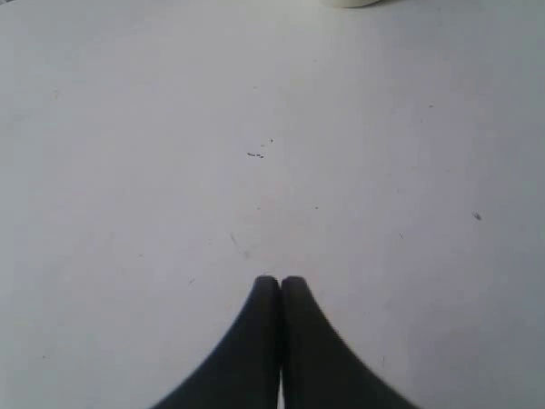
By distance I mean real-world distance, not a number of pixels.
Measured point to point, the point at (465, 307) and the point at (374, 329) are 4.2 cm apart.
The depth of the point at (544, 284) is 20.3 cm.
Ranking the point at (146, 107) and the point at (374, 329) by depth, the farther comes out as the point at (146, 107).
Going straight from the point at (103, 101) to the point at (146, 107) covers 5.1 cm.
